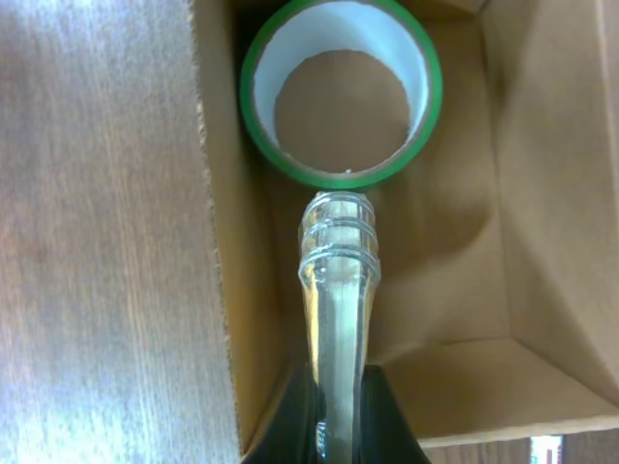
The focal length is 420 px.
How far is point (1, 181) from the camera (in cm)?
24.1
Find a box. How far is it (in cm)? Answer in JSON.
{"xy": [564, 324], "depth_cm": 17.8}
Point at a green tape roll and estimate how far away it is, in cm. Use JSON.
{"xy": [314, 26], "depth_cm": 20.3}
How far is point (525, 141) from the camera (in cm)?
19.7
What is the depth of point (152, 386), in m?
0.240
